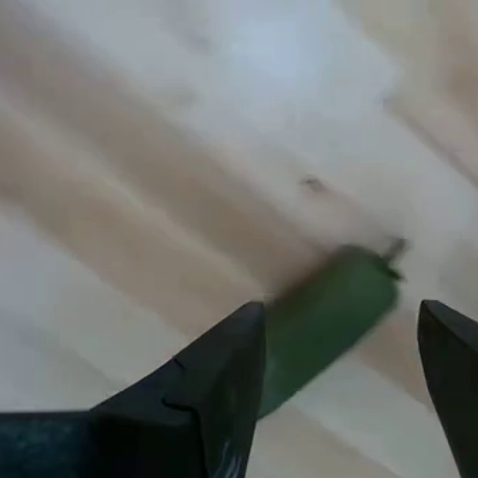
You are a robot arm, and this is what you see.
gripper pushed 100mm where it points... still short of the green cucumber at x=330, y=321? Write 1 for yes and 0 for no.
0
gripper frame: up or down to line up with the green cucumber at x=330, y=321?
down
